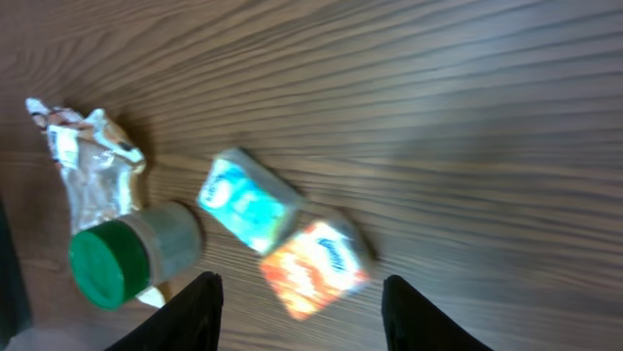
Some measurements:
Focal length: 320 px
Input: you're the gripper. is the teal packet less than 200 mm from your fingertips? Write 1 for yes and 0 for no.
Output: 1
